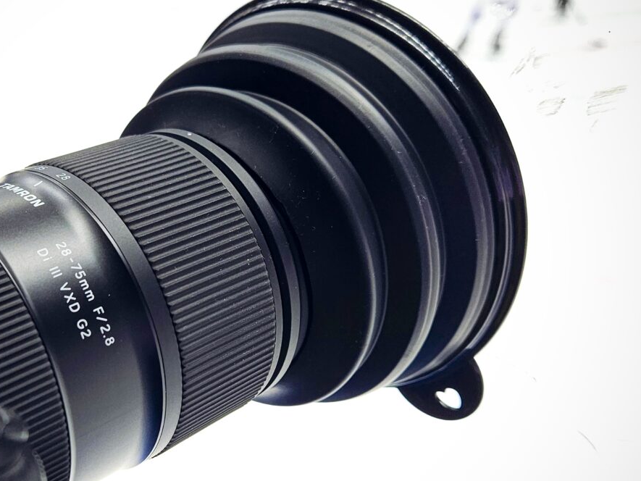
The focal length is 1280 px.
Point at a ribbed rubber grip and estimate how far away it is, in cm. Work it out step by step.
Pixel: (193, 265)
Edges: (137, 137), (249, 399)
Size in pixels = sqrt((249 - 137)**2 + (399 - 137)**2) = 285 px
Actual size ~ 7.4 cm
Distance = focal length * actual size / size in pixels = 1280 * 7.4 / 285 = 33.2 cm
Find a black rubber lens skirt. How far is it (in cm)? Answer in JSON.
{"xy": [365, 188], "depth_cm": 34.0}
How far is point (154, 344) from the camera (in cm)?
31.6
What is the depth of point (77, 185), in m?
0.330
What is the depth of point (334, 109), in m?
0.340
